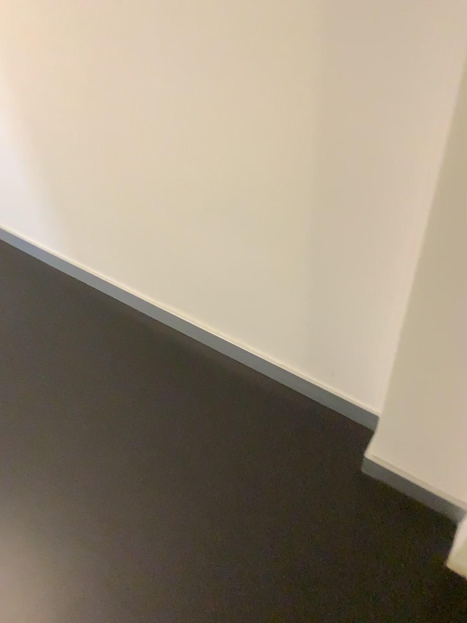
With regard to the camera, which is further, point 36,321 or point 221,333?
point 36,321

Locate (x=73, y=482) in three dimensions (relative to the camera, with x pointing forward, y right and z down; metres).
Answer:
(1.42, -0.44, 0.47)

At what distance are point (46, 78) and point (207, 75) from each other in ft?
1.80

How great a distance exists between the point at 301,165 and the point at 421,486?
82 cm

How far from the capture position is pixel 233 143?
109 centimetres

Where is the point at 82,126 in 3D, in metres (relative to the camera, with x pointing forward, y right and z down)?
(1.37, -0.40, -0.49)

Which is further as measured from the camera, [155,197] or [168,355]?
[168,355]

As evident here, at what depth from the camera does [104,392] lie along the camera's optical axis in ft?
5.31

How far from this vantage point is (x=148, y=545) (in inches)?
50.6

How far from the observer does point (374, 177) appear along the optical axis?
3.08ft

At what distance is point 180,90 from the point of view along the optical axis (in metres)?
1.09

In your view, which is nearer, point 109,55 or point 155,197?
point 109,55

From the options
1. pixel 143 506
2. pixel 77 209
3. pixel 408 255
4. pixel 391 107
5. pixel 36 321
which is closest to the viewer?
pixel 391 107

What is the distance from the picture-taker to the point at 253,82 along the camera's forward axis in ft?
3.16

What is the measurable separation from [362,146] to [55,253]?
1.39 m

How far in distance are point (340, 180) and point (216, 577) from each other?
3.10 ft

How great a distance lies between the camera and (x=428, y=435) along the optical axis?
1127 mm

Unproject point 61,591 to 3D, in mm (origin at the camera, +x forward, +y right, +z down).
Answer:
(1227, -413, 669)

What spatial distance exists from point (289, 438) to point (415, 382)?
0.52m

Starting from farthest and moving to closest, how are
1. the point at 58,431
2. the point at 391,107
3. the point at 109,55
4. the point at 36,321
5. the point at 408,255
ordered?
the point at 36,321 → the point at 58,431 → the point at 109,55 → the point at 408,255 → the point at 391,107

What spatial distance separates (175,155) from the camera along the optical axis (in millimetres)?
1229

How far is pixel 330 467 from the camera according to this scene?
1389 mm

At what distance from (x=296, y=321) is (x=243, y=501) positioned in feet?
1.60
